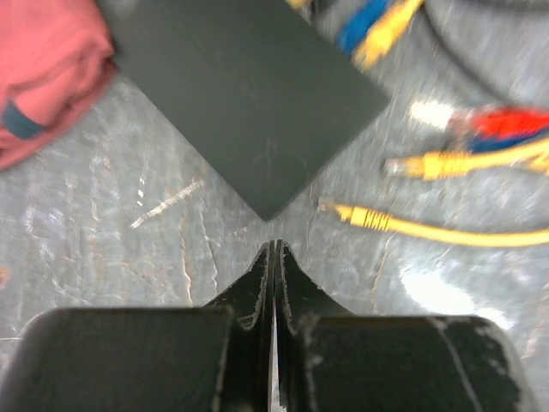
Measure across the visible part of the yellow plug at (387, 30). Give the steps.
Physical size ≈ 1.5 cm
Endpoints: (377, 22), (398, 39)
Size in the image = √((398 - 377)² + (39 - 22)²) = 27 px
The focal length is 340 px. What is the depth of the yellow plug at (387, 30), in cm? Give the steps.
Distance from the camera = focal length × physical size / size in the image = 340 × 1.5 / 27 = 18.9 cm
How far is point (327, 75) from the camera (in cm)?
18.6
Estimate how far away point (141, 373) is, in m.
0.030
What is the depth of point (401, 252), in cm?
20.8
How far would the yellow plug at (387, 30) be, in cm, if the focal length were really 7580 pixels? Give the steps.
Distance from the camera = focal length × physical size / size in the image = 7580 × 1.5 / 27 = 421.1 cm
